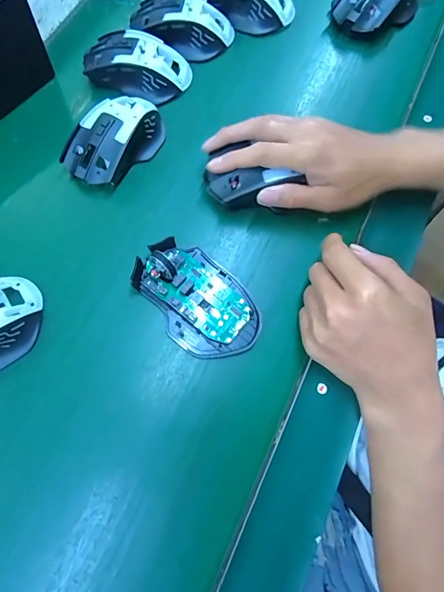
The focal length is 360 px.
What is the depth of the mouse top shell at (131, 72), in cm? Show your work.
Edge pixels: (87, 51), (191, 83)
Physical size ~ 11.6 cm
Size in pixels = sqrt((191 - 87)**2 + (83 - 51)**2) = 109 px
Depth = focal length * physical size / size in pixels = 360 * 11.6 / 109 = 38.3 cm
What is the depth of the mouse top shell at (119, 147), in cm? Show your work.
Edge pixels: (70, 175), (155, 105)
Physical size ~ 11.0 cm
Size in pixels = sqrt((155 - 70)**2 + (175 - 105)**2) = 110 px
Depth = focal length * physical size / size in pixels = 360 * 11.0 / 110 = 36.0 cm
